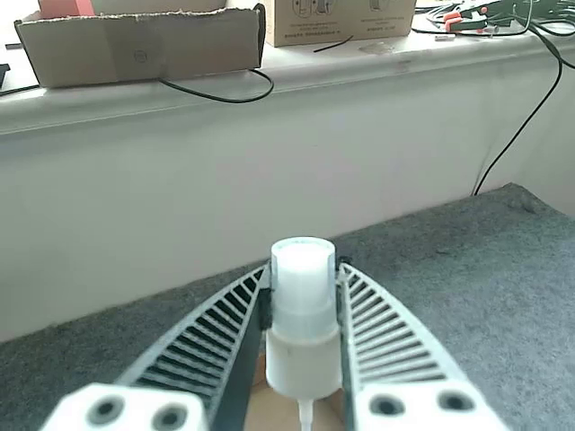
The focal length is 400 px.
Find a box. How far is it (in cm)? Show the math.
Pixel: (171, 45)
Edges: (25, 50), (263, 42)
Size in the image = sqrt((263 - 25)**2 + (50 - 42)**2) = 238 px
True size ~ 18.0 cm
Depth = focal length * true size / size in the image = 400 * 18.0 / 238 = 30.3 cm
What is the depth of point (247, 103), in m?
0.43
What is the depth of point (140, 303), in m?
0.49
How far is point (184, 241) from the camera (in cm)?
48.8
